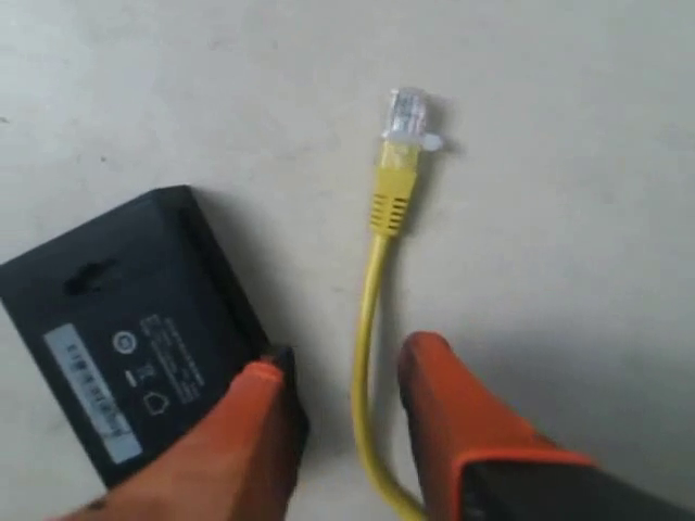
the surface at (491, 202) observed depth: 15.4 cm
the surface at (528, 155) depth estimate: 15.2 cm
direct distance the surface at (303, 60)–the surface at (491, 202): 6.7 cm
the surface at (281, 109) distance to camera: 15.5 cm
viewer distance to the surface at (690, 242): 15.2 cm
